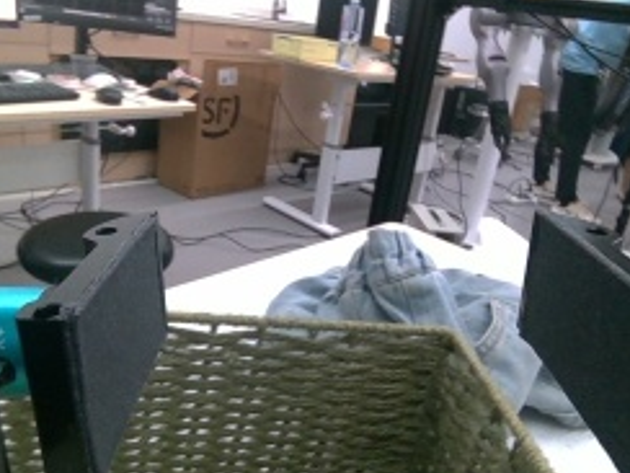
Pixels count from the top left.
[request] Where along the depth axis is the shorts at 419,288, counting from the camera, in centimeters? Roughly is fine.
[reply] about 36 cm
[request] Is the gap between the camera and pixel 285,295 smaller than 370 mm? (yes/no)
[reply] no
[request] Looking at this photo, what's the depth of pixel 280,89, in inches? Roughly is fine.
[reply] about 113 in
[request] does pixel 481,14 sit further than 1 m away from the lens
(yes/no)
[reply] yes
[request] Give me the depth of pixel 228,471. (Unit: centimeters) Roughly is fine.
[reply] about 33 cm
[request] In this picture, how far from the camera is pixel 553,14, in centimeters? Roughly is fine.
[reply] about 124 cm
